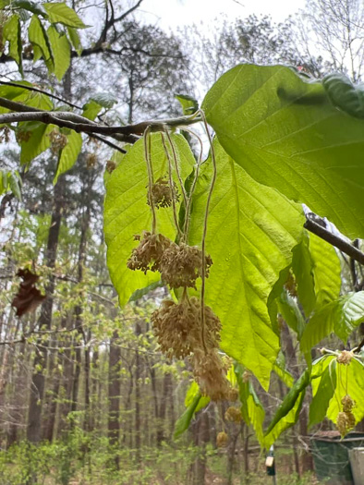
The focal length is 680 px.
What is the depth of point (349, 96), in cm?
13.5
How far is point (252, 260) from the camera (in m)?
0.188
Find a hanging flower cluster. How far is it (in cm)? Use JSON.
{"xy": [181, 273], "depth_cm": 17.0}
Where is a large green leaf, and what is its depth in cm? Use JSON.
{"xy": [245, 258], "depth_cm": 18.9}
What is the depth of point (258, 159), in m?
0.156
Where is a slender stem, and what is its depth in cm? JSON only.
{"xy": [205, 226], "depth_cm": 16.1}
